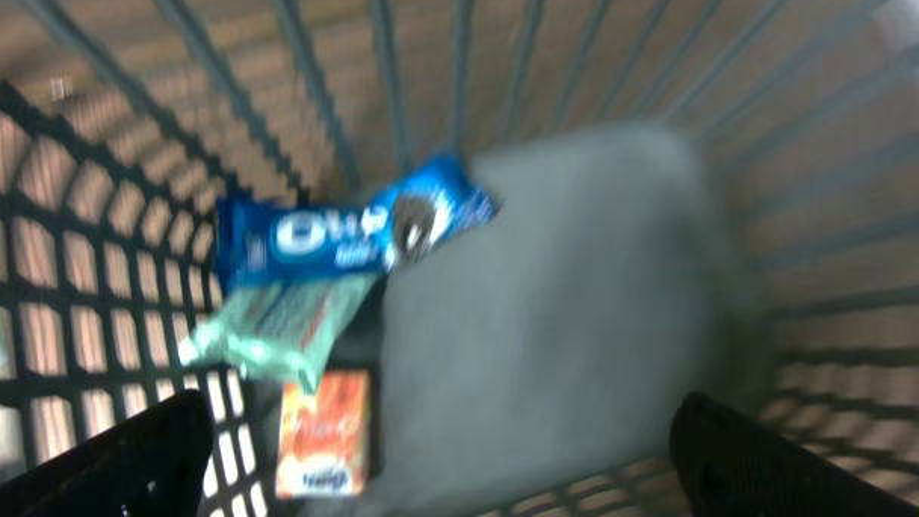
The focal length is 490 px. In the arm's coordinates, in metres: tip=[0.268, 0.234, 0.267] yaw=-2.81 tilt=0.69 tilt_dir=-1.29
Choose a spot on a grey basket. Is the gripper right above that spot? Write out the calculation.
Grey basket: at (272, 85)
Where the gripper would land: (419, 378)
Error right in the image ≈ -0.070 m
Error up in the image ≈ 0.131 m
Image right, in the arm's axes = (cos(yaw), sin(yaw)) = (cos(-2.81), sin(-2.81)) = (-0.946, -0.326)
Image up, in the arm's axes = (-sin(yaw), cos(yaw)) = (0.326, -0.946)
Move = error right · image right + error up · image up = -0.070 · (-0.946, -0.326) + 0.131 · (0.326, -0.946) = (0.109, -0.101) m
New position = tip + move = (0.268, 0.234) + (0.109, -0.101) = (0.377, 0.133) m
Distance to move = √(0.109² + (-0.101)²) = 0.149 m
Lined up (within 0.02 m)? 0.149 ≥ 0.02, so no
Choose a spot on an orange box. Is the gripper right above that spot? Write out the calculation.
Orange box: at (322, 439)
Where the gripper would land: (419, 378)
Error right in the image ≈ -0.060 m
Error up in the image ≈ -0.036 m
Image right, in the arm's axes = (cos(yaw), sin(yaw)) = (cos(-2.81), sin(-2.81)) = (-0.946, -0.326)
Image up, in the arm's axes = (-sin(yaw), cos(yaw)) = (0.326, -0.946)
Move = error right · image right + error up · image up = -0.060 · (-0.946, -0.326) + (-0.036) · (0.326, -0.946) = (0.045, 0.054) m
New position = tip + move = (0.268, 0.234) + (0.045, 0.054) = (0.313, 0.288) m
Distance to move = √(0.045² + 0.054²) = 0.070 m
Lined up (within 0.02 m)? 0.070 ≥ 0.02, so no
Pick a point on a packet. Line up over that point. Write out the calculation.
Packet: at (281, 244)
Where the gripper would land: (419, 378)
Error right in the image ≈ -0.086 m
Error up in the image ≈ 0.080 m
Image right, in the arm's axes = (cos(yaw), sin(yaw)) = (cos(-2.81), sin(-2.81)) = (-0.946, -0.326)
Image up, in the arm's axes = (-sin(yaw), cos(yaw)) = (0.326, -0.946)
Move = error right · image right + error up · image up = -0.086 · (-0.946, -0.326) + 0.080 · (0.326, -0.946) = (0.107, -0.048) m
New position = tip + move = (0.268, 0.234) + (0.107, -0.048) = (0.375, 0.186) m
Distance to move = √(0.107² + (-0.048)²) = 0.117 m
Lined up before moving (within 0.02 m)? 0.117 ≥ 0.02, so no
